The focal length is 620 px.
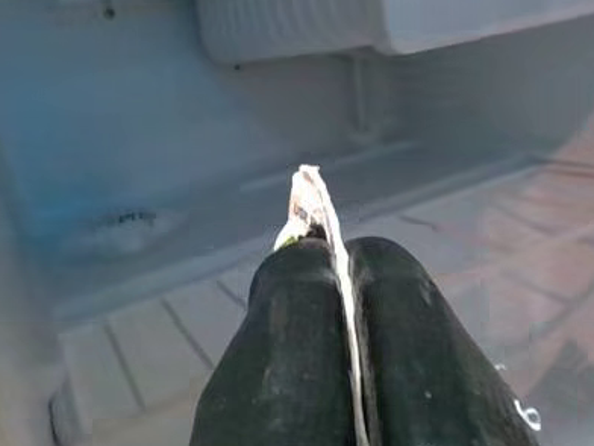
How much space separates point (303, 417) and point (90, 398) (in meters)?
0.206

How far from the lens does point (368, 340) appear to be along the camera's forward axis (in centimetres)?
6.9

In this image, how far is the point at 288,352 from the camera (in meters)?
0.064

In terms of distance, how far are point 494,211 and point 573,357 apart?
14.8cm

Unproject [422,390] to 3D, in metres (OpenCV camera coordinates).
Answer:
(0.012, 0.016, 0.061)

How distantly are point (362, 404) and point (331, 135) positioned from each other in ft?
1.505

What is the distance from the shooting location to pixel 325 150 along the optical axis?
51.4 cm

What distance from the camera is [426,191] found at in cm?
40.6

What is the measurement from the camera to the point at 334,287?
0.249 ft

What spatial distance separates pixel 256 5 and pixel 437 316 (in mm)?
326

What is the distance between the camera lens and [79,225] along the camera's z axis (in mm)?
428

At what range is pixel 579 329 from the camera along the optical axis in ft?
1.412

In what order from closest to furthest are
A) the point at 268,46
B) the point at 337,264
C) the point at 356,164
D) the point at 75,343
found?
1. the point at 337,264
2. the point at 75,343
3. the point at 268,46
4. the point at 356,164

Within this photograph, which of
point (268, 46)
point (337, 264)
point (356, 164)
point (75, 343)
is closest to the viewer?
point (337, 264)

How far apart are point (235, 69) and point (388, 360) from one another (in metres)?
0.423

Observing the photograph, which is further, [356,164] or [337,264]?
[356,164]

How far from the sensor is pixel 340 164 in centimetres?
50.4

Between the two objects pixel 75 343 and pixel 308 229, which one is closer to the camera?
pixel 308 229

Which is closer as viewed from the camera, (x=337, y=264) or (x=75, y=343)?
(x=337, y=264)

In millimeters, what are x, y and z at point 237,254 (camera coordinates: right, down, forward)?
(-35, 18, 354)

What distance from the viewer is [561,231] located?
0.375 m

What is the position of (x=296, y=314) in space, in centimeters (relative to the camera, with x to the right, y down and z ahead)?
(0.0, 1.0, 6.9)

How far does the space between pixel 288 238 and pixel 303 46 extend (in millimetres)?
250
